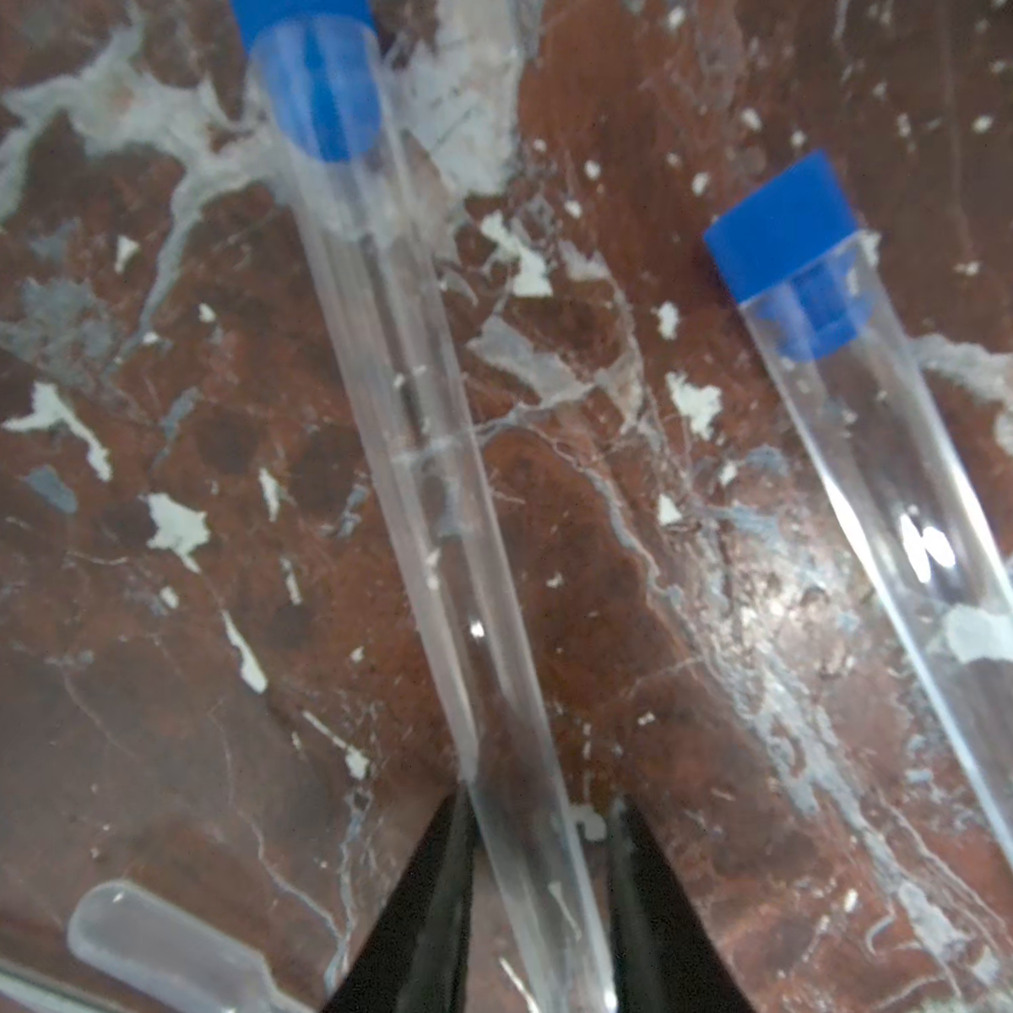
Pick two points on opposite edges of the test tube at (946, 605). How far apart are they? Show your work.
Actual size ≈ 1.8 cm
Endpoints: (895, 628), (1008, 579)
Apparent size = sqrt((1008 - 895)^2 + (628 - 579)^2) = 123 px
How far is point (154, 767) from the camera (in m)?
0.099
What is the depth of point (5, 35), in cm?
7.7
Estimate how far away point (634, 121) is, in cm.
7.6
